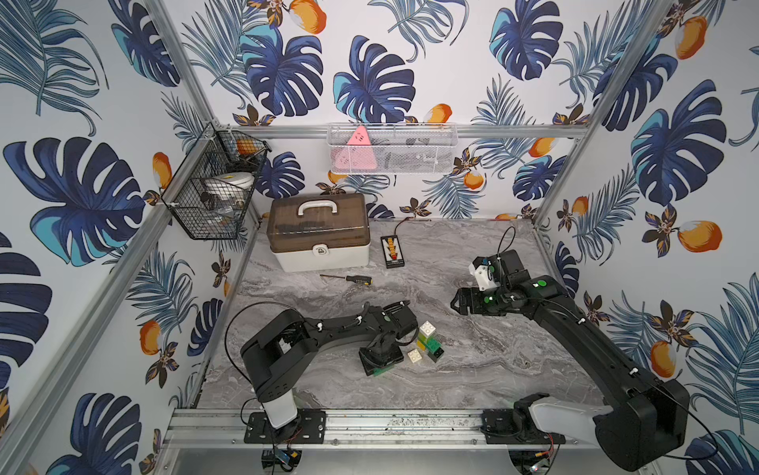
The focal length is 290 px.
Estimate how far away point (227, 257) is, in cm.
105.8
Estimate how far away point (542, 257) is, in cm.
114.4
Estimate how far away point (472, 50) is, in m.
0.787
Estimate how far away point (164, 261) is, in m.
0.752
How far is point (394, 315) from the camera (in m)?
0.717
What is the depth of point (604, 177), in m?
0.878
